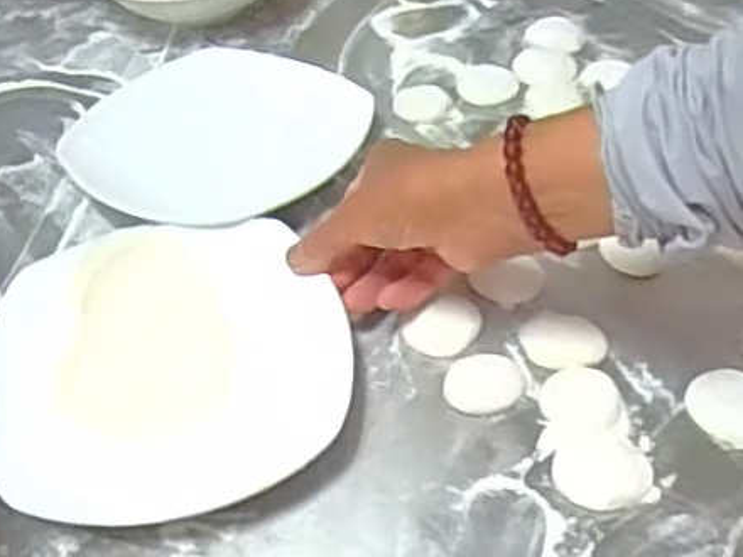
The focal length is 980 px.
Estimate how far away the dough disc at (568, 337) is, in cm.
49.4
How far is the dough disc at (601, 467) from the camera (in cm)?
43.8
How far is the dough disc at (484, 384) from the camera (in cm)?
48.2
